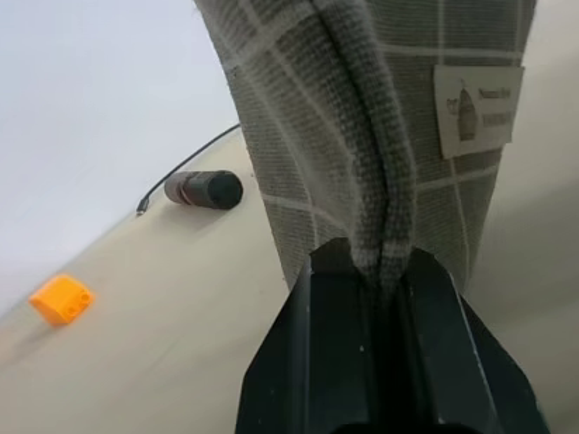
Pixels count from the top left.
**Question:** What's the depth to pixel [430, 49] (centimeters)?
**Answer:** Somewhere near 13.2 cm.

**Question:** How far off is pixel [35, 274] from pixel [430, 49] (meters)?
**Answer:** Best guess: 0.616 m.

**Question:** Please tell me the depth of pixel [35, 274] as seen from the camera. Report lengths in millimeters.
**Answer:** It's 645 mm away.

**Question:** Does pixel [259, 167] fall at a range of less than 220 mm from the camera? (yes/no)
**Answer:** Yes.

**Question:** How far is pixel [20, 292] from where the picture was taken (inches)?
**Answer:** Roughly 25.0 in from the viewpoint.

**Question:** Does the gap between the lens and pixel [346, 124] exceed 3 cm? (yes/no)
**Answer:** Yes.

